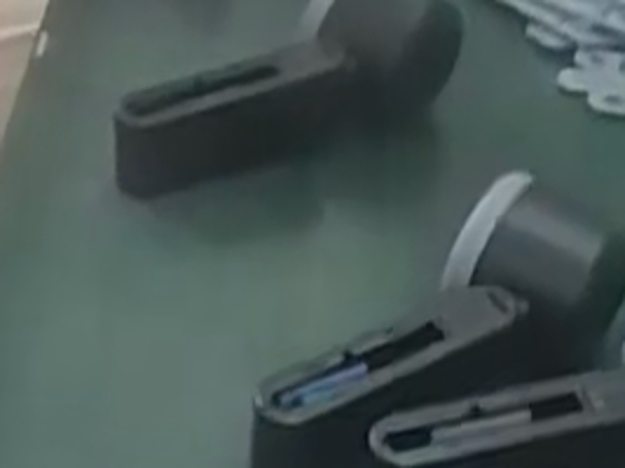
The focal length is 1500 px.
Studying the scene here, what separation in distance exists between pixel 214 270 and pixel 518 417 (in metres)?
0.147

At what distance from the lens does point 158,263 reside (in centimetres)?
57.0

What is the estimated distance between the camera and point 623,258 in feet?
1.779

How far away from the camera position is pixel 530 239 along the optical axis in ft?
1.785

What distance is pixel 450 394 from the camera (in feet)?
1.601

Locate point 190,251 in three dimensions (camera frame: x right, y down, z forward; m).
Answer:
(-0.047, 0.007, 0.580)

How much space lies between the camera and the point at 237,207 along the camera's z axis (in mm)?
625

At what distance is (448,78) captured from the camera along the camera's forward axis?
677 millimetres

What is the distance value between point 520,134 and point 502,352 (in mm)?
205

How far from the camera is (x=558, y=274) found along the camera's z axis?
53.7 cm

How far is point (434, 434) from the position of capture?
0.480 metres

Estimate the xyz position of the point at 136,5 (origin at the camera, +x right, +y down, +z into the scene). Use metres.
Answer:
(-0.079, -0.103, 0.683)

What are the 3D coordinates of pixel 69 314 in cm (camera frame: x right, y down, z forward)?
(-9.0, 3.0, 55.5)

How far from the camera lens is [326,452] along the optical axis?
49.0 cm
